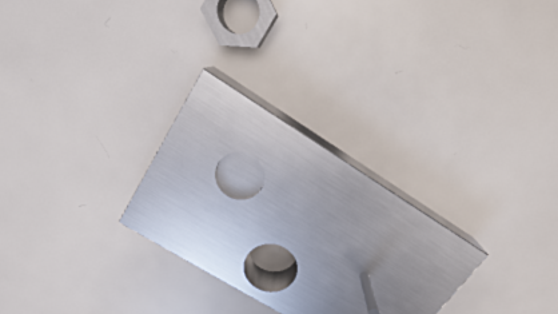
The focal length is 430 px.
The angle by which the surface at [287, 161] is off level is 0 deg.
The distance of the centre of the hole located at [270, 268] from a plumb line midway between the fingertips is 2 centimetres.
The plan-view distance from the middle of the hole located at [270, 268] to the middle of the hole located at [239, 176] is 5 centimetres.
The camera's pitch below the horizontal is 76 deg.
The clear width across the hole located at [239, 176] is 2 centimetres.
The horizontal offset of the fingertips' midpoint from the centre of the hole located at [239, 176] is 4 centimetres.
